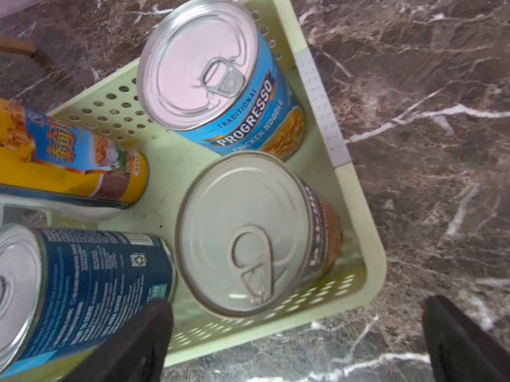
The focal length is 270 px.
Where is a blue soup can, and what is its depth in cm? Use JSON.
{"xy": [53, 287], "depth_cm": 16.4}
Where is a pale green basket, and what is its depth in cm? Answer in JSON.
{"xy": [106, 110], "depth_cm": 26.0}
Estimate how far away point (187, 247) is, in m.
0.141
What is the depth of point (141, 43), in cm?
36.2
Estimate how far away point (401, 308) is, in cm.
19.9
